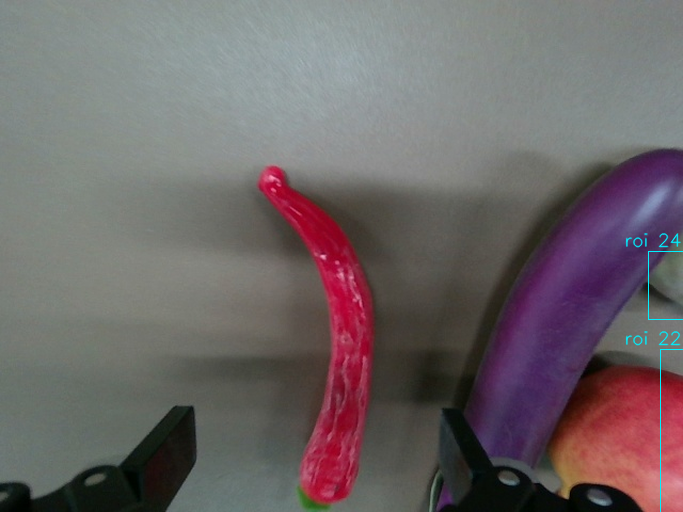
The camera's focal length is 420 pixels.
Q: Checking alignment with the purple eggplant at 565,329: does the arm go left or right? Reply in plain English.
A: Should be right.
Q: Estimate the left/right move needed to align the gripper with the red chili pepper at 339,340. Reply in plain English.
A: My estimate is 0.8 centimeters right.
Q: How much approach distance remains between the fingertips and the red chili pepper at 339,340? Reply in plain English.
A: 2.5 centimeters.
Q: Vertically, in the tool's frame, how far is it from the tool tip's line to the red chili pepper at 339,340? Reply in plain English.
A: About 2.4 centimeters up.
